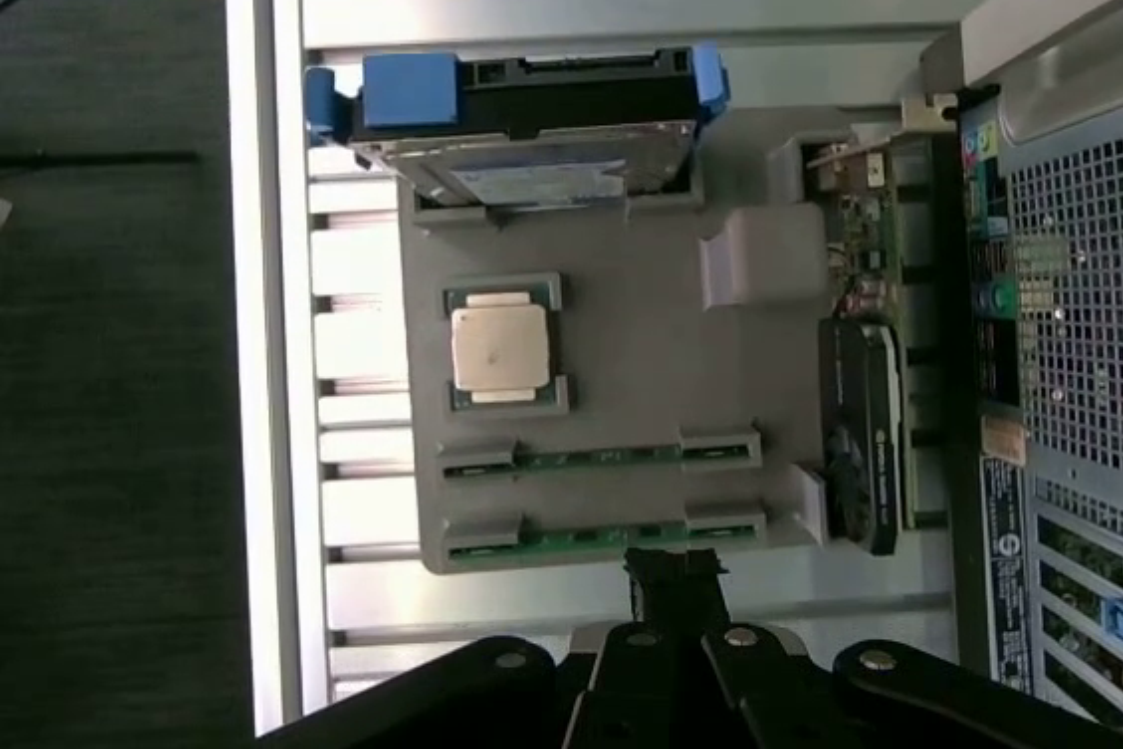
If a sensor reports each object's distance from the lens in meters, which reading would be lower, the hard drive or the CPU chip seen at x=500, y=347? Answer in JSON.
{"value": "the hard drive"}
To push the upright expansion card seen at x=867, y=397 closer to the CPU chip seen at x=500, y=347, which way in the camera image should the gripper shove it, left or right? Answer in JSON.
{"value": "left"}
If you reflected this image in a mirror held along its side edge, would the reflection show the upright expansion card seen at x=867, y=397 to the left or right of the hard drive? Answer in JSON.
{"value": "left"}
